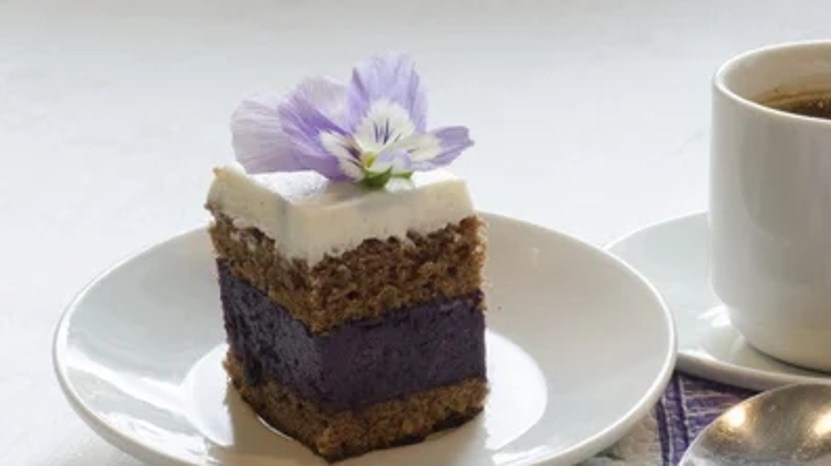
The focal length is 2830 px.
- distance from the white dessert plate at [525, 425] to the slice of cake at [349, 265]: 5.9 cm
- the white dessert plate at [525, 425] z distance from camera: 67.0 cm
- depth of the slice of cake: 64.5 cm
